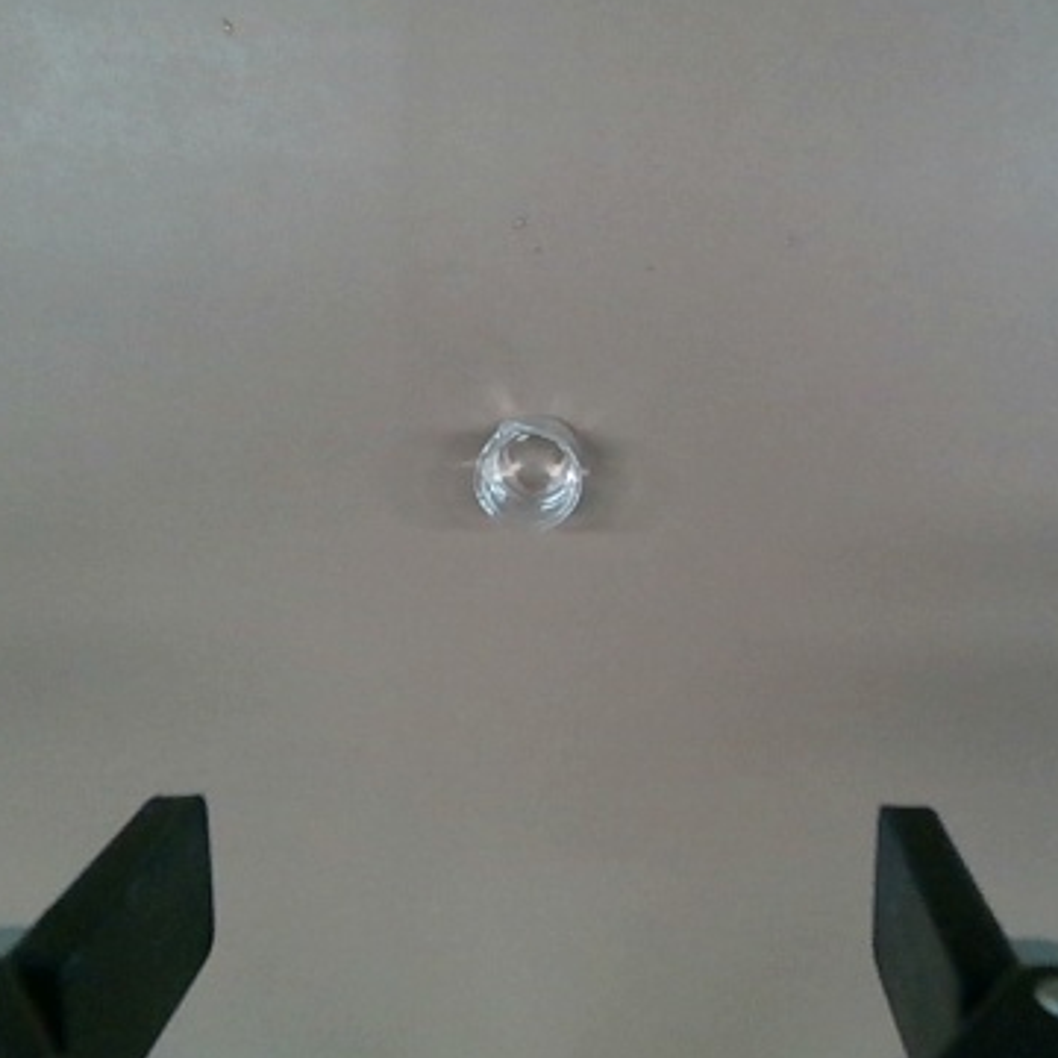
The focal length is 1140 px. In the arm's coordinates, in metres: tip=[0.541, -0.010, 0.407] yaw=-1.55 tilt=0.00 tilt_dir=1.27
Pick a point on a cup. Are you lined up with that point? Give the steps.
Cup: at (527, 471)
Going straight down, the gripper lands at: (599, 442)
Gap right in the picture ≈ -0.036 m
Gap up in the picture ≈ -0.014 m
Picture right, in the arm's axes = (cos(yaw), sin(yaw)) = (cos(-1.55), sin(-1.55)) = (0.021, -1.000)
Picture up, in the arm's axes = (-sin(yaw), cos(yaw)) = (1.000, 0.021)
Move = gap right * picture right + gap up * picture up = -0.036 * (0.021, -1.000) + (-0.014) * (1.000, 0.021) = (-0.015, 0.036) m
Target = tip + move = (0.541, -0.010) + (-0.015, 0.036) = (0.526, 0.026) m
Length of the move = sqrt((-0.015)^2 + 0.036^2) = 0.039 m
Lined up (within 0.02 m)? 0.039 >= 0.02, so no
